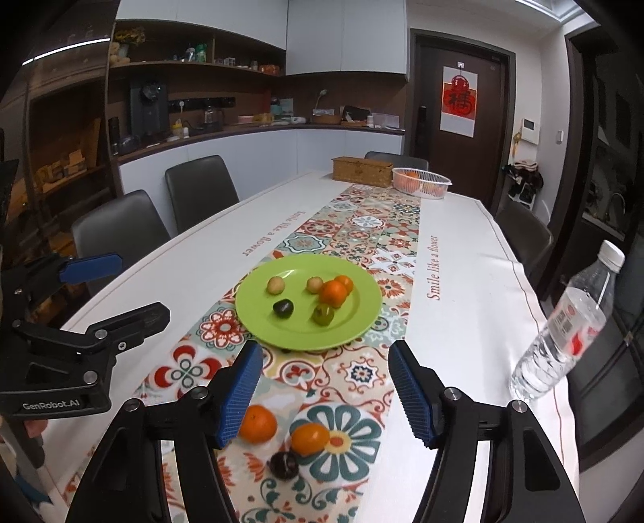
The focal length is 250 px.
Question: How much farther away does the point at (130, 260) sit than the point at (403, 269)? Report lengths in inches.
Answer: 9.0 in.

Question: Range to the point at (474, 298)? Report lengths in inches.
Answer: 15.4 in.

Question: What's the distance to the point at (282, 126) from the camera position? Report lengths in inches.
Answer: 64.7 in.

